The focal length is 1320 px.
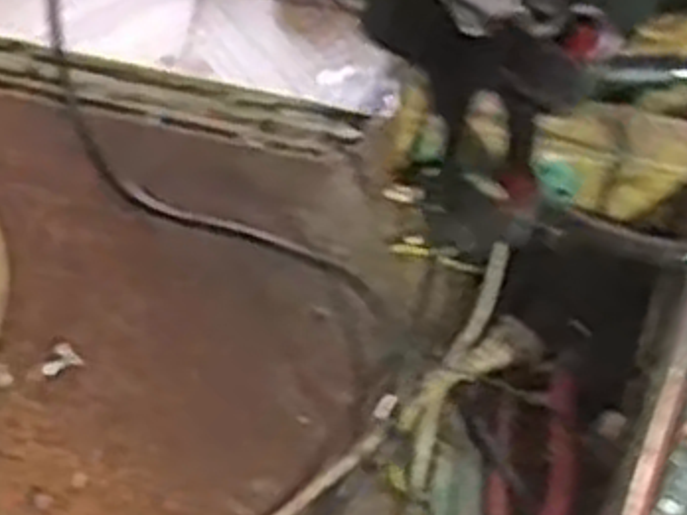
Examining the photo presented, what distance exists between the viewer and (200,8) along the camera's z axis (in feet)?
5.46

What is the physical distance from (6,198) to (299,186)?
0.16 metres

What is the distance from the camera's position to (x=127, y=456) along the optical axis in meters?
0.65

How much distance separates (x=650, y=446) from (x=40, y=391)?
28.7 cm

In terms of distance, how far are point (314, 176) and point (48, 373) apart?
0.18m

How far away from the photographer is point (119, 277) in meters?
0.68

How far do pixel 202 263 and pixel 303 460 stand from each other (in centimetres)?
12.1

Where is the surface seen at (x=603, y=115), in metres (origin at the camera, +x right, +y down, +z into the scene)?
(0.112, -0.062, 0.588)

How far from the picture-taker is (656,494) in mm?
591

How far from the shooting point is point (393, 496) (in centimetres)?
64.3

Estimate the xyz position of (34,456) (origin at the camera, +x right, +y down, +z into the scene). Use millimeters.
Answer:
(-150, 97, 630)

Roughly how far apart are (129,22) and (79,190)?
98.9cm

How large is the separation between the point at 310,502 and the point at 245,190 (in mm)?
182

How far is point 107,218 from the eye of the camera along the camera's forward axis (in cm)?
69.3

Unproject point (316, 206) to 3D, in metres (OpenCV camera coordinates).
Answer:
(-0.015, -0.028, 0.718)

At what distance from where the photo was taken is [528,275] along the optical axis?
71.2 cm

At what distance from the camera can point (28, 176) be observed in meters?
0.68

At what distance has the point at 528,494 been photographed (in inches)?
25.39
